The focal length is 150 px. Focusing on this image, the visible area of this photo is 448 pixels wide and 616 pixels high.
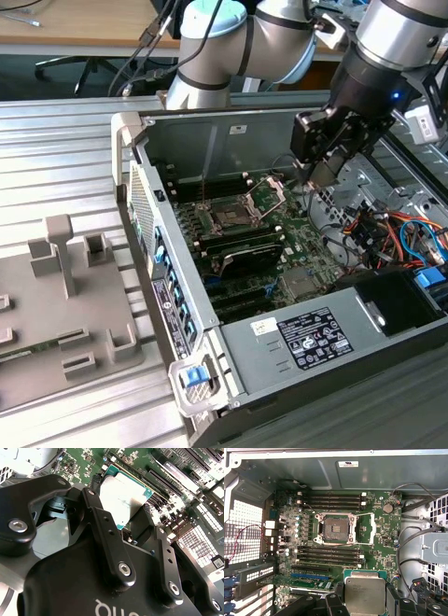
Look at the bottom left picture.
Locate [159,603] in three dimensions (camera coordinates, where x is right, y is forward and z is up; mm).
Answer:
(23, 75, -35)

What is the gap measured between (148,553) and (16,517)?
81mm

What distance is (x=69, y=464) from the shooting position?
278 mm

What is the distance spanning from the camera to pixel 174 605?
0.245 ft

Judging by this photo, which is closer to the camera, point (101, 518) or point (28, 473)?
point (101, 518)

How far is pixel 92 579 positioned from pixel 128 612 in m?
0.020

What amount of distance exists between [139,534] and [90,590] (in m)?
0.101

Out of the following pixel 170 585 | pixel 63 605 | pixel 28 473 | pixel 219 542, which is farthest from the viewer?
pixel 219 542

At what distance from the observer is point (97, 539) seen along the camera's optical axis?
0.083 metres

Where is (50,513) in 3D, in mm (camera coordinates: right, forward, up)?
(-47, 116, 14)

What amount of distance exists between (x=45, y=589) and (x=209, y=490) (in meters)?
0.356

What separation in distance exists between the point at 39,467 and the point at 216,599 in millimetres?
334

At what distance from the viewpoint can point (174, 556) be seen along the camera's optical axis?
0.344 ft

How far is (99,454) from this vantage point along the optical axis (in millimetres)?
267

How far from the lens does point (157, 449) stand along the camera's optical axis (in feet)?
0.862

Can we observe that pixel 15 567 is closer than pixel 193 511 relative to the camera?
Yes

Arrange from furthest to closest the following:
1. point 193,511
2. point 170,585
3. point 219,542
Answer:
point 193,511
point 219,542
point 170,585

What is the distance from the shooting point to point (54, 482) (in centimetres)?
10.4

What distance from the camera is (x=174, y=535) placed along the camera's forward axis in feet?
1.171

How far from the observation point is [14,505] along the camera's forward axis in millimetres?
72

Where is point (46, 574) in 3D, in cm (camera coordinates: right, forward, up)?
(-2.6, 5.9, -1.7)

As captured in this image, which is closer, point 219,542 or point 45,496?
point 45,496

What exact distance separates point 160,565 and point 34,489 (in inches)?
3.41
